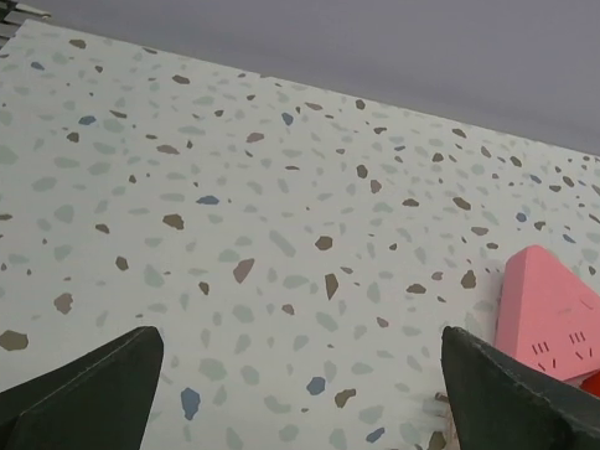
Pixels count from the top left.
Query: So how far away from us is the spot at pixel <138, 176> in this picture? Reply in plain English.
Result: Along the camera's viewing axis, the spot at pixel <138, 176> is 44.0 centimetres out.
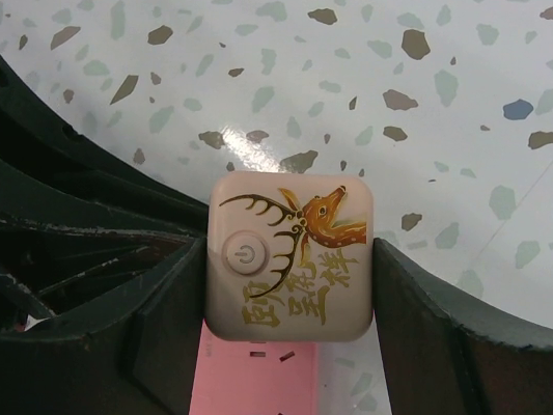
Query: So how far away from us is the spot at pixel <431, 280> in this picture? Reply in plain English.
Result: Along the camera's viewing axis, the spot at pixel <431, 280> is 10.1 centimetres out.
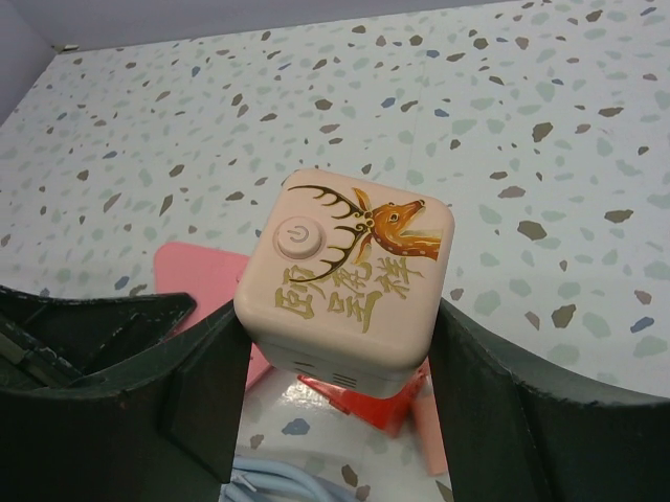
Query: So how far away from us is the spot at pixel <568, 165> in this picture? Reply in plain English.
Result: Along the camera's viewing axis, the spot at pixel <568, 165> is 33.3 centimetres out.
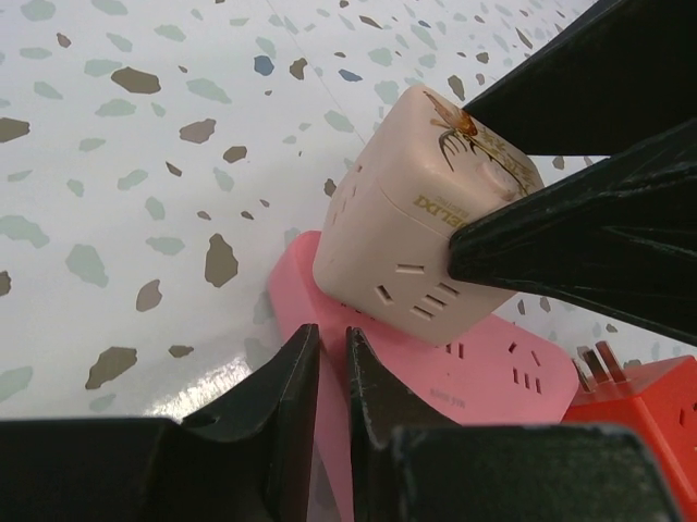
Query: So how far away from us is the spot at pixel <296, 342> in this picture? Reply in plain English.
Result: Along the camera's viewing axis, the spot at pixel <296, 342> is 12.3 centimetres out.
